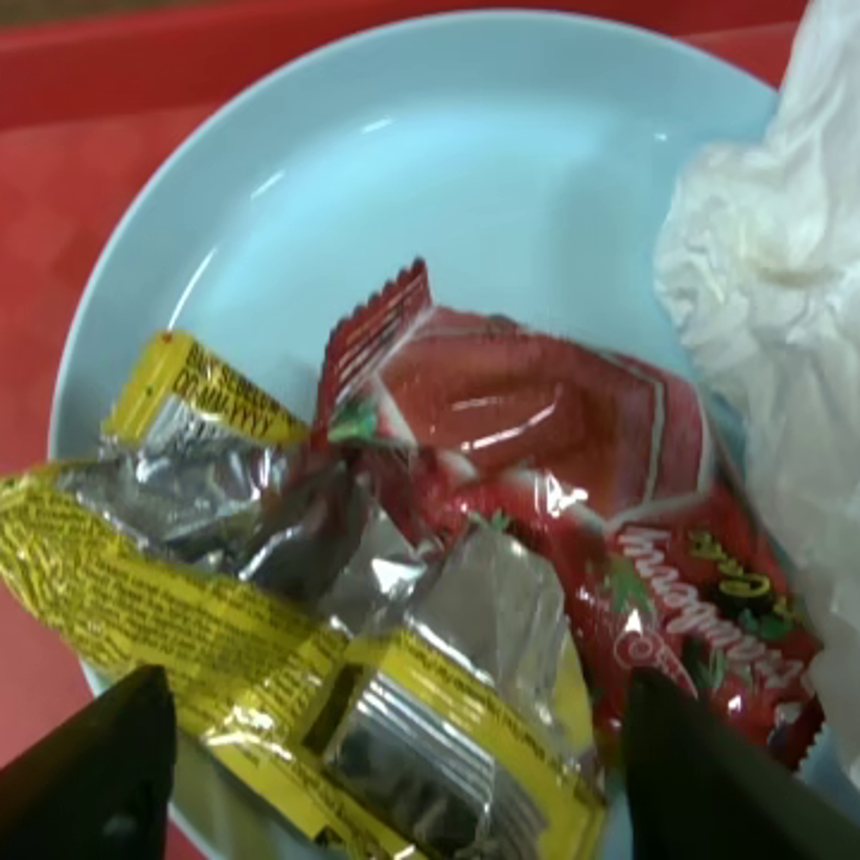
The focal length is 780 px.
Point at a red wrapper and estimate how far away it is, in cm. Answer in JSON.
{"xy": [543, 438], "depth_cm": 11.9}
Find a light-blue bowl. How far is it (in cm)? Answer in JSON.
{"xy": [469, 142], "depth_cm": 17.6}
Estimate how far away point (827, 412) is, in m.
0.136
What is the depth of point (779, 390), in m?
0.140
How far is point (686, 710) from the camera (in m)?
0.079
